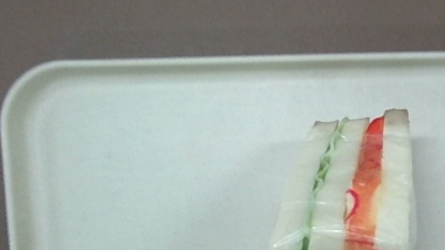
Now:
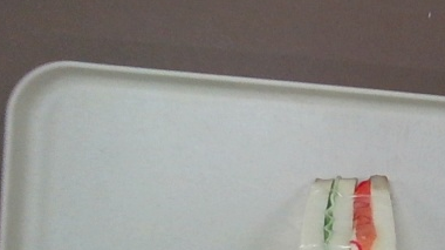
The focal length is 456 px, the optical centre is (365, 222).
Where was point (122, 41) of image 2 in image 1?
[115, 32]
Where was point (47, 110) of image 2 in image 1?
[44, 119]
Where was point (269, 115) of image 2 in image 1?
[287, 96]
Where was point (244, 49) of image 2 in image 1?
[250, 25]
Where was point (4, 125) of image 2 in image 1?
[0, 140]
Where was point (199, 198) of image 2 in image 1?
[221, 198]
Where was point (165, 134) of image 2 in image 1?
[175, 130]
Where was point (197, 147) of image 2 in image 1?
[211, 141]
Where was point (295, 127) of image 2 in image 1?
[317, 106]
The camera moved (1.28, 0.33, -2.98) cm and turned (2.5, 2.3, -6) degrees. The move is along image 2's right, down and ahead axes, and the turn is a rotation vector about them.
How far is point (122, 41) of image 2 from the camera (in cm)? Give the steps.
Same point in image 1: (115, 32)
Lens distortion: small
Without the rotation = (115, 32) rotated by (-2.5, -2.3, 6) degrees = (116, 25)
Shift in y = 25 - 41 = -16 px
Pixels from centre = 25 - 222 = -197 px
Depth = (focal length · move down - pixels from centre · move ahead) / shift = (456 · 0.33 - (-197) · (-2.98)) / (-16) = (150.48 - 587.06) / (-16) = -436.58 / (-16) = 27.3 cm
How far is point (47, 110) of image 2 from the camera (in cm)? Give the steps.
Same point in image 1: (44, 119)
Lens distortion: small
Without the rotation = (44, 119) rotated by (-2.5, -2.3, 6) degrees = (31, 103)
Shift in x = 31 - 47 = -16 px
Pixels from centre = 31 - 365 = -334 px
Depth = (focal length · move right - pixels from centre · move ahead) / shift = (456 · 1.28 - (-334) · (-2.98)) / (-16) = (583.68 - 995.32) / (-16) = -411.64 / (-16) = 25.7 cm
